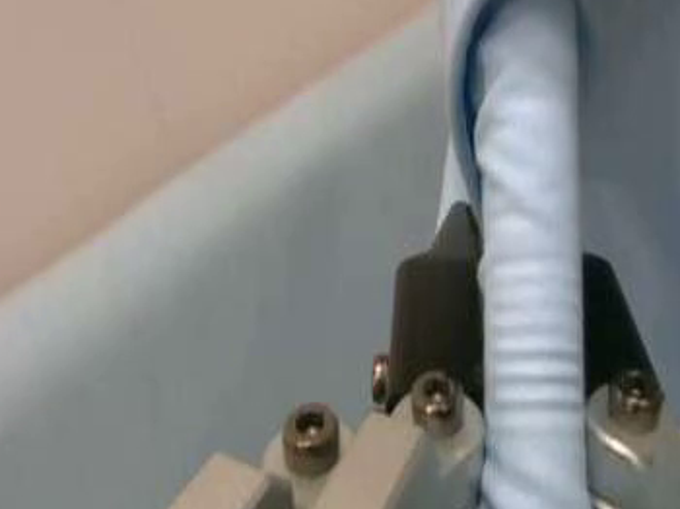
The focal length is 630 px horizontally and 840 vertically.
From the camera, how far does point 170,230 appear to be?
1.851 ft

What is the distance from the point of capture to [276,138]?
0.62 metres

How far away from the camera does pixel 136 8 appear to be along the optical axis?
60.6 cm

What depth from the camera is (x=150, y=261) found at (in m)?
0.55

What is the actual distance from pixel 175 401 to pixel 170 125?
0.22m

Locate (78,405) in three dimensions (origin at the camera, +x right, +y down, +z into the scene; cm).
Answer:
(-19.9, 8.7, 51.7)

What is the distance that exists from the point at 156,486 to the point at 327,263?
0.21 metres

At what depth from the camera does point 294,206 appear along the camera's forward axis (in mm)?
600

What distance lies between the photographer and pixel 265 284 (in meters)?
0.59

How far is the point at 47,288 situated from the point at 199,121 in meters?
0.20

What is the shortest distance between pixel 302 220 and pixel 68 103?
0.21m

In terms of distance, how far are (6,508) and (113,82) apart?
0.28 meters

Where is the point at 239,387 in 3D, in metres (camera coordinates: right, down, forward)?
(-0.086, 0.089, 0.579)

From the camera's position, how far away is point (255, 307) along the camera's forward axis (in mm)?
583

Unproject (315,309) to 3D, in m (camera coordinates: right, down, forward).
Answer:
(-0.021, 0.040, 0.616)

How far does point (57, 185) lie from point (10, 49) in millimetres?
92

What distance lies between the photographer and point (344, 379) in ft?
2.09

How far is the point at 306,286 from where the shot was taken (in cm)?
60.8
